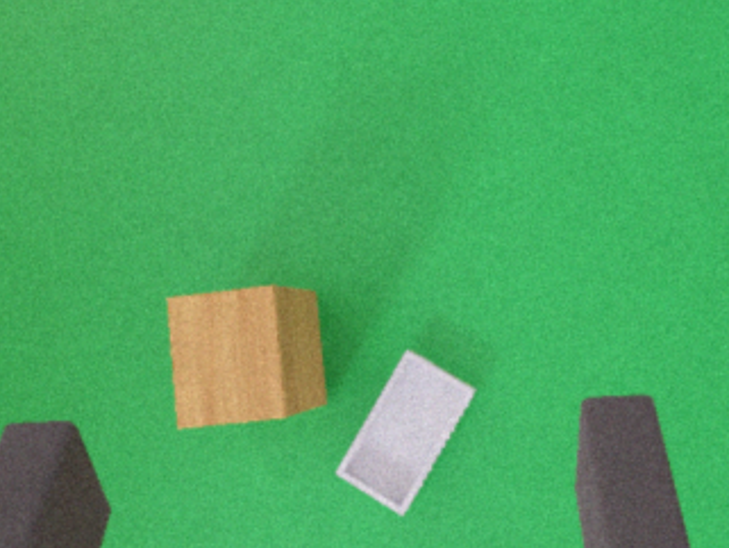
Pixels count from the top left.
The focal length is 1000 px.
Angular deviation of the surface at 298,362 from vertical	0°
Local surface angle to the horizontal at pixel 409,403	0°
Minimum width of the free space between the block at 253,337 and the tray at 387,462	1 inch
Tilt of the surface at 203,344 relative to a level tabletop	0°
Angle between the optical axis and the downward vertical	12°
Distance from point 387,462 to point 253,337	4 inches
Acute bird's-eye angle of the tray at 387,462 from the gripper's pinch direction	57°
